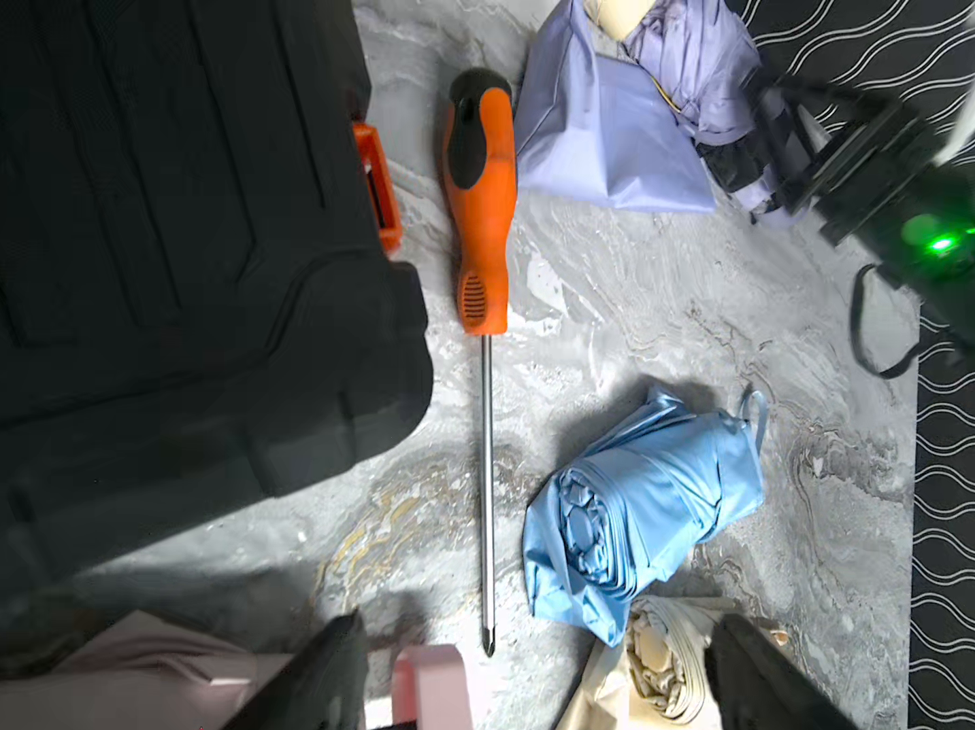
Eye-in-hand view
Considering only the cream umbrella at <655, 678> and the pink umbrella handle at <428, 728>, is the cream umbrella at <655, 678> in the foreground or the background?
(1) the background
(2) the foreground

(1)

Suppose you list the objects from nearest to farthest relative to the camera. Is the pink umbrella handle at <428, 728> listed later than the cream umbrella at <655, 678>?
(1) no
(2) yes

(1)

To slide the cream umbrella at <655, 678> to the nearest side edge of the photo, which way should it move, right or left?
(1) right
(2) left

(1)

After a horizontal flip of the picture, would the cream umbrella at <655, 678> sit further to the left or right than the pink umbrella handle at <428, 728>?
(1) right
(2) left

(2)

In a NumPy image array indexed as img[row, col] with row 0 at the top, is the row index of the light blue umbrella at <640, 509> smaller than that of the pink umbrella handle at <428, 728>?
(1) no
(2) yes

(2)

Which piece, right or left, would the light blue umbrella at <640, 509> land in if the picture were sliced top to bottom at a point between the light blue umbrella at <640, 509> and the pink umbrella handle at <428, 728>?
(1) left
(2) right

(2)

